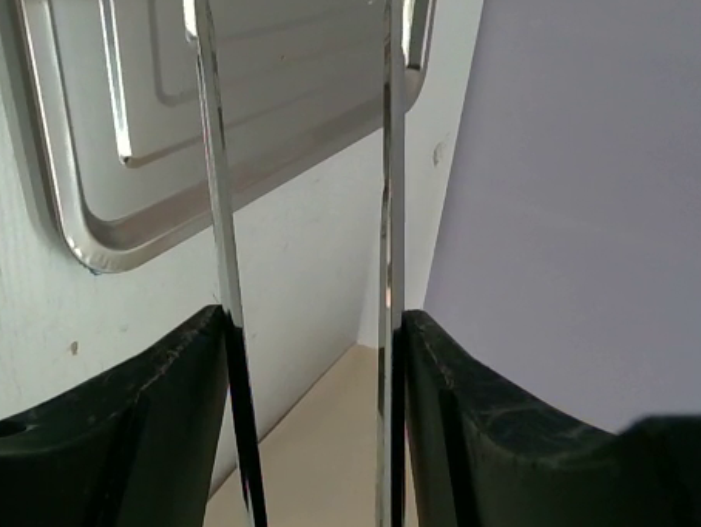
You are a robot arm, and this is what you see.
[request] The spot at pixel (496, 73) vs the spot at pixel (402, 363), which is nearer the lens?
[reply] the spot at pixel (402, 363)
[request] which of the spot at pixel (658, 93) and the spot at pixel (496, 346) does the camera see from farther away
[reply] the spot at pixel (496, 346)
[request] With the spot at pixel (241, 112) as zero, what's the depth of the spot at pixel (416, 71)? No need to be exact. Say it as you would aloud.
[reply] one hundred sixty-nine millimetres
